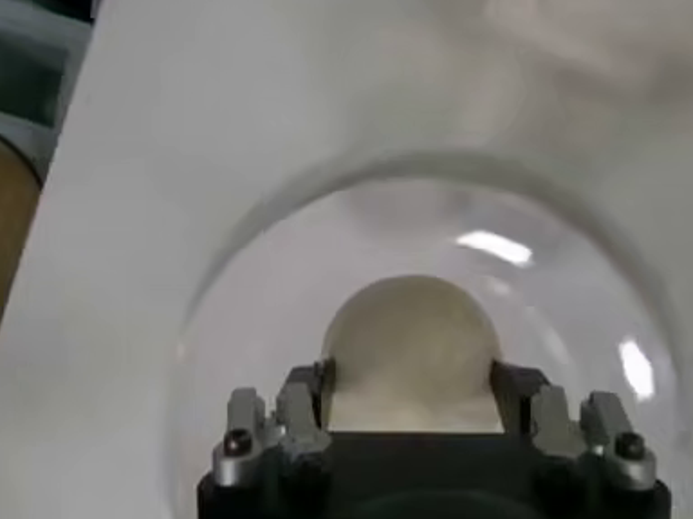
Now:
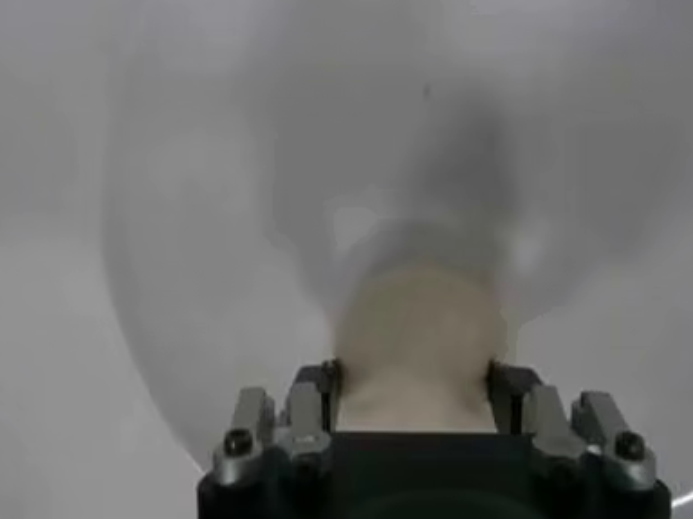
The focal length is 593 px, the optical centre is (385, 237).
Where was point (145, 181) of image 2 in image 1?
[198, 394]
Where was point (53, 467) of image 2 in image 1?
out of view
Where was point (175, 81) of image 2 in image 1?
[228, 331]
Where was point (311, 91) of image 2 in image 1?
[317, 340]
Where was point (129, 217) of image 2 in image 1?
[184, 417]
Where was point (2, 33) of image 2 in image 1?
[112, 269]
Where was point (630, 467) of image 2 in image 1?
on the gripper
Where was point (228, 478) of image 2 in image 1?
on the gripper
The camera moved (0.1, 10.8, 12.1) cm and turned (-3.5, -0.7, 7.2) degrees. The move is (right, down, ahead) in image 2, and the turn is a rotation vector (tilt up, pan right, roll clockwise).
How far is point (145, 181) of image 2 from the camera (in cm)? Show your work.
Same point in image 1: (198, 394)
Lens distortion: small
Without the rotation = (198, 394) rotated by (3.5, 0.7, -7.2) degrees = (227, 377)
Shift in y = 377 - 181 = 196 px
Pixels from centre = 377 - 237 = 140 px
Depth = (focal length * move down - pixels from centre * move ahead) / shift = (593 * 10.8 - 140 * 12.1) / 196 = (6404.4 - 1694) / 196 = 4710.4 / 196 = 24.0 cm
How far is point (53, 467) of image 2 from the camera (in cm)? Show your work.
Same point in image 1: out of view, so can't triangulate
Estimated depth ~ 26.4 cm
